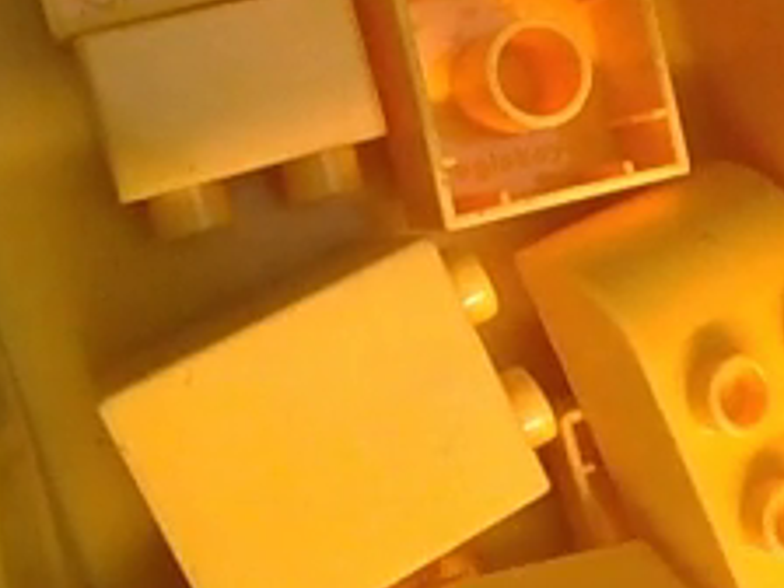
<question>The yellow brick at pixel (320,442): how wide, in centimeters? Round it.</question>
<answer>Roughly 4 cm</answer>
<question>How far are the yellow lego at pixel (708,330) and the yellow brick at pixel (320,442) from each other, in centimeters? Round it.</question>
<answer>Roughly 5 cm</answer>
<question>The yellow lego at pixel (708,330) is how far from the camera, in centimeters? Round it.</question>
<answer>Roughly 16 cm</answer>
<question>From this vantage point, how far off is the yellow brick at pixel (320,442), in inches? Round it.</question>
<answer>Roughly 6 in</answer>
